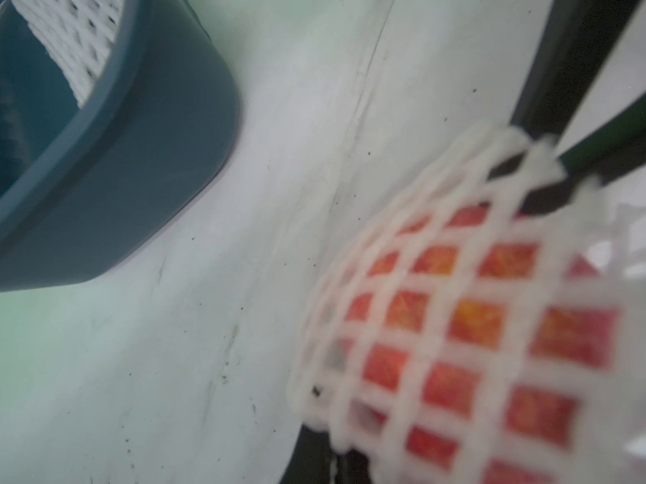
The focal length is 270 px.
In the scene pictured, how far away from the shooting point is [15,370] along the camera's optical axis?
164 millimetres

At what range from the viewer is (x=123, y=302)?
0.473ft

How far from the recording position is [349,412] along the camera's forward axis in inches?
2.68

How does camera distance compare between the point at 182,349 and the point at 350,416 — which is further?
the point at 182,349

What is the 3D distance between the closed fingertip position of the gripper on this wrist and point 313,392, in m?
0.01

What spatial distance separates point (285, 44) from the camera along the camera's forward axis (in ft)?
0.42

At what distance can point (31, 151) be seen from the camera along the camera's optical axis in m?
0.17

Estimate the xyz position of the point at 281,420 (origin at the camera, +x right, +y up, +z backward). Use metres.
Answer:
(-0.017, -0.070, -0.115)

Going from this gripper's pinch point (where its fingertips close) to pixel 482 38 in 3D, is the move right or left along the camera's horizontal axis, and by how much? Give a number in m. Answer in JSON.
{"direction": "right", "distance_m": 0.060}

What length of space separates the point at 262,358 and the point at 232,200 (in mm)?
69

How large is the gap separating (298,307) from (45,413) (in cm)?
15.5

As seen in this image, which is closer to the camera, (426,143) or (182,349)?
(426,143)

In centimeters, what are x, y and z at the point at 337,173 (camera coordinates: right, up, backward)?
(0.7, 2.8, -11.6)

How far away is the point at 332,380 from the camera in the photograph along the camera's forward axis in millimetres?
78

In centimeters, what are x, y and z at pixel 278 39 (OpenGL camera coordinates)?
(-2.1, 9.2, -13.0)

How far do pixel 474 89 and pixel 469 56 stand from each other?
1.4 cm

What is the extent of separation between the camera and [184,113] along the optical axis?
0.331 ft

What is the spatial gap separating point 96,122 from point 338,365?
0.321ft

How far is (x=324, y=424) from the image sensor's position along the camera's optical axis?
7.1 cm

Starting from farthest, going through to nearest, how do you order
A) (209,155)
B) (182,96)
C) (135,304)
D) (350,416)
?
(135,304) → (209,155) → (182,96) → (350,416)

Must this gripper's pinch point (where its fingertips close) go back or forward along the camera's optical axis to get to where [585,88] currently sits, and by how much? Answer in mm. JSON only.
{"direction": "back", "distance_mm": 50}

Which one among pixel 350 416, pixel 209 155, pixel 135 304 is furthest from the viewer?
pixel 135 304

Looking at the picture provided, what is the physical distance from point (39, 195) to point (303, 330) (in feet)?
0.30

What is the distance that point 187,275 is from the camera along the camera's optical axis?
134 mm

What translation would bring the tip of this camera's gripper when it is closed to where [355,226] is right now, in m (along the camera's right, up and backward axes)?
(0.009, 0.054, -0.016)

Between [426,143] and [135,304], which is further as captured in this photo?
[135,304]

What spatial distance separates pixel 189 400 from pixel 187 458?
2.3 cm
